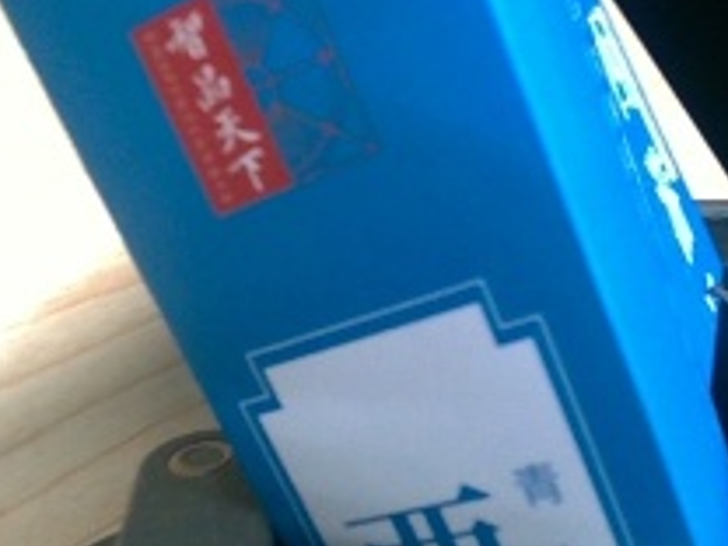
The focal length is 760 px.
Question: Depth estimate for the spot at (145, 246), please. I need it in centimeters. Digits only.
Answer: 6.4

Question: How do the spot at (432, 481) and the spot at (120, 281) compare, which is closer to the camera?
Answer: spot at (432, 481)

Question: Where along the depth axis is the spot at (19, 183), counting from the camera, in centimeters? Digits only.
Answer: 14.1

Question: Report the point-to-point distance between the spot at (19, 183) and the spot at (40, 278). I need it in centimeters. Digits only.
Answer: 1.8

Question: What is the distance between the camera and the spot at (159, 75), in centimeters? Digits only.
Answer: 5.9

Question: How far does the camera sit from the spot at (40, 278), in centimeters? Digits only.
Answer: 13.5

